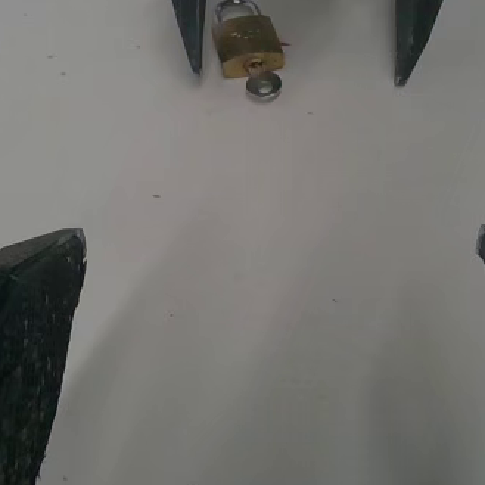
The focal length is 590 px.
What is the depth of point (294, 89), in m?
0.209
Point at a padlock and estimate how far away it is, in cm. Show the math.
Pixel: (246, 43)
Endpoints: (214, 42), (275, 29)
Size in pixels = √((275 − 214)² + (42 − 29)²) = 62 px
Real size ≈ 2.3 cm
Depth = focal length × real size / size in pixels = 590 × 2.3 / 62 = 21.9 cm
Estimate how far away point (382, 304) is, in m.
0.155
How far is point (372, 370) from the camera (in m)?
0.144
